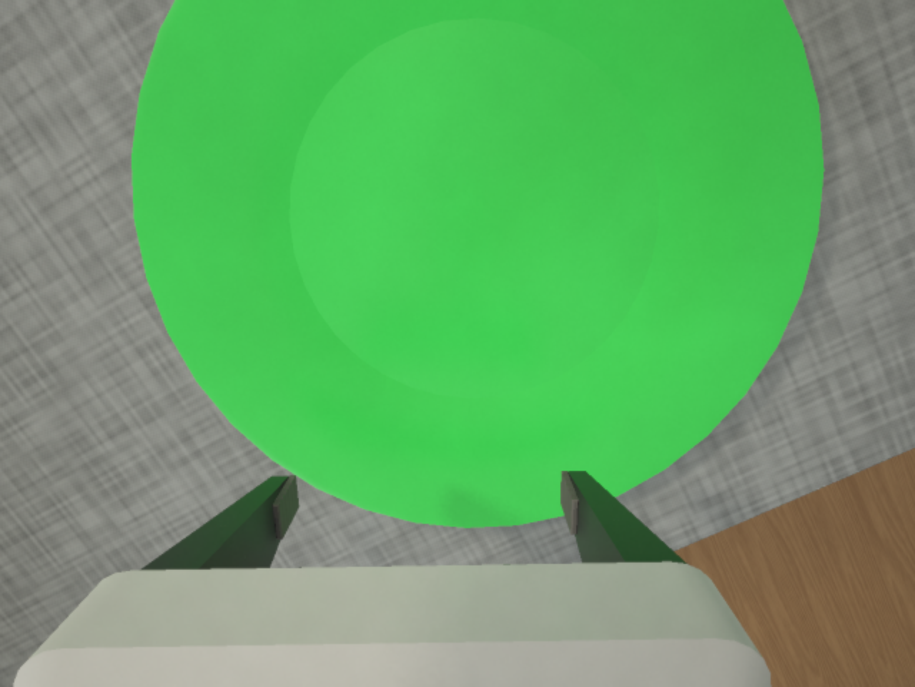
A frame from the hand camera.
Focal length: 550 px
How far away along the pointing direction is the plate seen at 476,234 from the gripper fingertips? I'd say 0.060m.
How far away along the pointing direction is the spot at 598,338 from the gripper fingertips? I'd say 0.060m.
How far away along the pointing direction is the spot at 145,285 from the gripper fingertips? I'd say 0.066m.
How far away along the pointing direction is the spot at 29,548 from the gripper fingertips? I'd say 0.067m.
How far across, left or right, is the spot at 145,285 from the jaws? Should be 0.112m left.
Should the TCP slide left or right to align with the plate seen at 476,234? The plate seen at 476,234? right.
